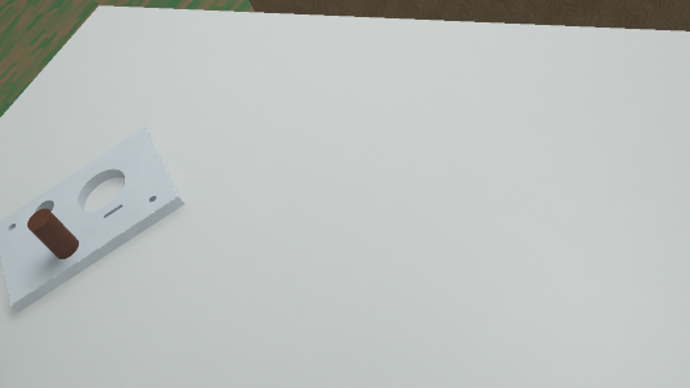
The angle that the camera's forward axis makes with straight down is 47°.
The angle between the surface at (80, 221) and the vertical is 90°.
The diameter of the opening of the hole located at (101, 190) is 2.0 in.
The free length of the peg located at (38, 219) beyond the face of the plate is 1.7 in.
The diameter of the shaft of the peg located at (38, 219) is 0.9 in.
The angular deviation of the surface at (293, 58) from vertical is 90°.
